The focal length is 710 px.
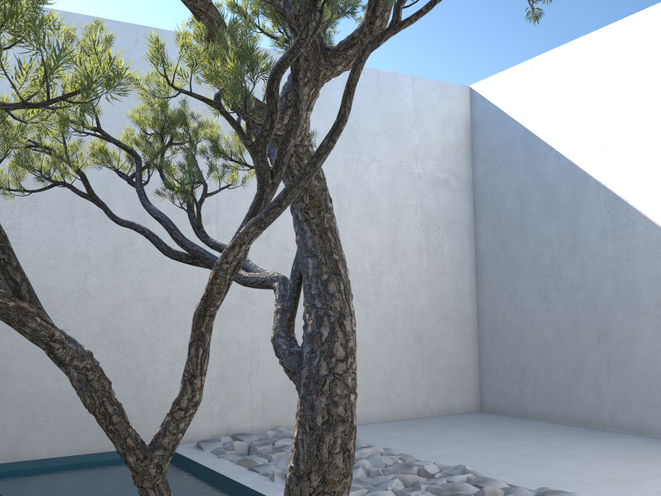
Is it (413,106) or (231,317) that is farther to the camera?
(413,106)

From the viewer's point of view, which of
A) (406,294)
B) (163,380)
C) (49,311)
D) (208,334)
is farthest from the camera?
(406,294)

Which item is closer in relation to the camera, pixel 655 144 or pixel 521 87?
pixel 655 144

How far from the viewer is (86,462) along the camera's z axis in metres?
4.25

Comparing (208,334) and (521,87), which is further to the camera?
(521,87)

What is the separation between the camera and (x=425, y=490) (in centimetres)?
319

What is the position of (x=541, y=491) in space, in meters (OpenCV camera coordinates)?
(0.90, 1.04, 3.00)

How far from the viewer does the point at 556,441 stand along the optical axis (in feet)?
14.5

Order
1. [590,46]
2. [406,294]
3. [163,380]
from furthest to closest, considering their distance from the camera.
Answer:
[406,294] > [590,46] > [163,380]

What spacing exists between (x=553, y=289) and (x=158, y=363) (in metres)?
2.89

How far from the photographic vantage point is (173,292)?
4654 millimetres

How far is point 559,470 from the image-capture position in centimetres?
358

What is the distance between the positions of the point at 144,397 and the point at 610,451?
284 centimetres

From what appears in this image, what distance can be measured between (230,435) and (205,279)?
3.51ft

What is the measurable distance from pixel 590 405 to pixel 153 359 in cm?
301

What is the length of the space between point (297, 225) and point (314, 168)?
0.63 m

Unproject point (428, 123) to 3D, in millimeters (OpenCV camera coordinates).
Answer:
(805, -1020, 5885)

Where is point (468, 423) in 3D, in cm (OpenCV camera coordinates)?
(103, 130, 522)

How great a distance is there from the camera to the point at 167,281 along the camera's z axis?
4643mm

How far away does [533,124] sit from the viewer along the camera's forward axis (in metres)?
5.51

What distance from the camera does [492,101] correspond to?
5895 millimetres

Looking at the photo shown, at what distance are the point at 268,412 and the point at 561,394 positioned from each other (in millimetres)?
2136

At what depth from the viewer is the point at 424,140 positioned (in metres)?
5.85
